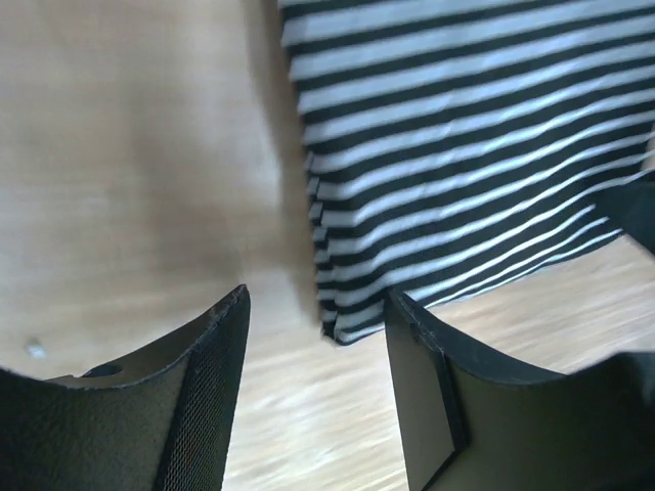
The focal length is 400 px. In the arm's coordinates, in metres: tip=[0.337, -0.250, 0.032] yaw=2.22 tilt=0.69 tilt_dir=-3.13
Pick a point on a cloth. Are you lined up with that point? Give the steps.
Cloth: at (469, 123)
Spot straight below the gripper: (298, 277)
Offset right in the image ≈ 0.063 m
Offset up in the image ≈ 0.061 m
Image right, in the arm's axes = (cos(yaw), sin(yaw)) = (cos(2.22), sin(2.22)) = (-0.605, 0.797)
Image up, in the arm's axes = (-sin(yaw), cos(yaw)) = (-0.797, -0.605)
Move = offset right * image right + offset up * image up = 0.063 * (-0.605, 0.797) + 0.061 * (-0.797, -0.605) = (-0.087, 0.013) m
New position = tip + move = (0.337, -0.250) + (-0.087, 0.013) = (0.250, -0.237) m
Length of the move = sqrt((-0.087)^2 + 0.013^2) = 0.088 m
Lined up (within 0.02 m)? 0.088 >= 0.02, so no
